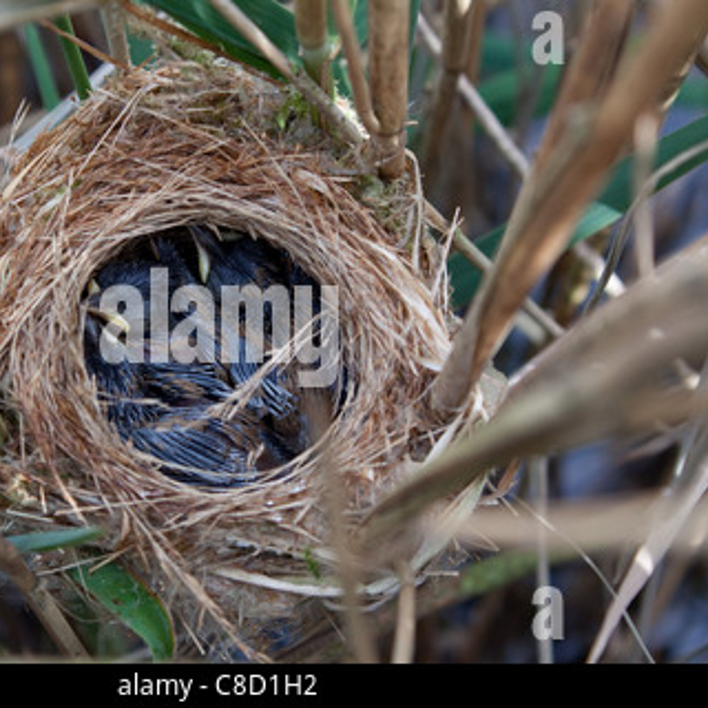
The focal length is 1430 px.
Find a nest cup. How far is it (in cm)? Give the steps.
Pixel: (255, 195)
Edges: (140, 71), (268, 647)
Size in pixels = √((268 - 140)² + (647 - 71)²) = 590 px
Real size ≈ 11.0 cm
Depth = focal length × real size / size in pixels = 1430 × 11.0 / 590 = 26.7 cm
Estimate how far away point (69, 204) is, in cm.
28.1
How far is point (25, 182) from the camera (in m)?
0.276
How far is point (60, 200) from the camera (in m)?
0.277
